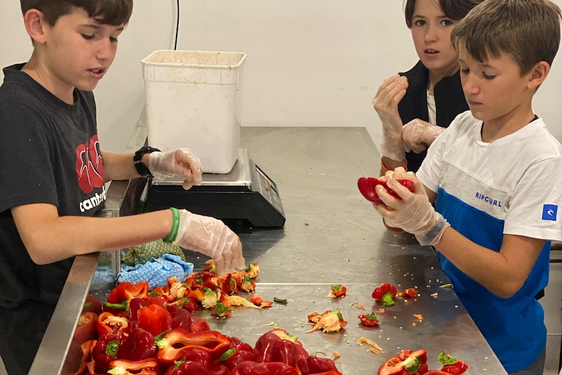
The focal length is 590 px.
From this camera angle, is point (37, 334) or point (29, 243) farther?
point (37, 334)

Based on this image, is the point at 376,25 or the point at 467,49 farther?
the point at 376,25

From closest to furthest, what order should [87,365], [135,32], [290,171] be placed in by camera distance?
1. [87,365]
2. [290,171]
3. [135,32]

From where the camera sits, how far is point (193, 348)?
1007 millimetres

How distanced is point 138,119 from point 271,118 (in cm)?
63

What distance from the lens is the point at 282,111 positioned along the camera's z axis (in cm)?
276

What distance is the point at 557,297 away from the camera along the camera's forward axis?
2.93m

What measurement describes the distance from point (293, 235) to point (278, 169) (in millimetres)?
566

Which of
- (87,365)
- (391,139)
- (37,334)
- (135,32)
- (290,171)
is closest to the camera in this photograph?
(87,365)

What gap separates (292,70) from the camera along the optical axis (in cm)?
270

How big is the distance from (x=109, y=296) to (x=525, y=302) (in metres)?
0.94

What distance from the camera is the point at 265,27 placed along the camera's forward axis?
263 cm

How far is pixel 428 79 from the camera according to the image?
1.86 metres

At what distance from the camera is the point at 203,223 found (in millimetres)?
1219

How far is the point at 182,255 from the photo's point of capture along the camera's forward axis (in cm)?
149

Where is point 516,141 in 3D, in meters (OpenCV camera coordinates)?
(0.51, -0.10, 1.28)

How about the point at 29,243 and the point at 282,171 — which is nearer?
the point at 29,243

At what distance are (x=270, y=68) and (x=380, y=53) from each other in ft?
1.67

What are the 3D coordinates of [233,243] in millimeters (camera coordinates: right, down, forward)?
(-102, 119, 1248)

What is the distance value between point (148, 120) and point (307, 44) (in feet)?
3.85

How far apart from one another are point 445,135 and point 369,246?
36cm

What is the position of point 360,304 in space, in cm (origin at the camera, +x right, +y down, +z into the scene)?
(18, 26, 131)

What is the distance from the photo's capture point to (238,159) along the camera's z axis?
185cm
